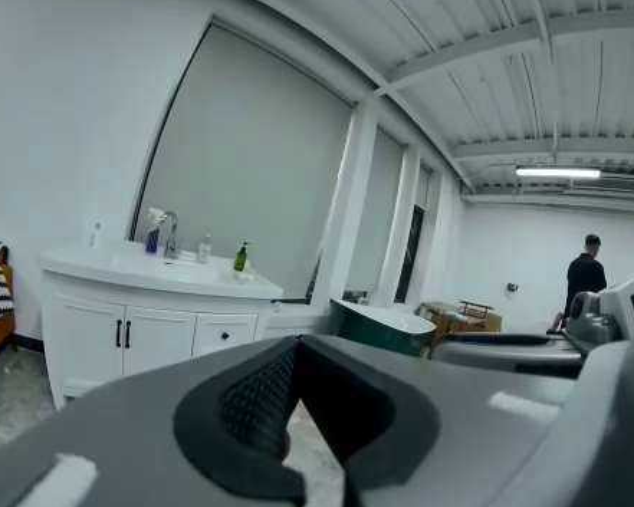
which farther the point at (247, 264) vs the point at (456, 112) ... The point at (456, 112)
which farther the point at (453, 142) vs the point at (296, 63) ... The point at (453, 142)
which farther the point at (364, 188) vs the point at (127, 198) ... The point at (364, 188)
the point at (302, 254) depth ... 1.97 metres
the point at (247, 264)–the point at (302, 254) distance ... 0.68 metres
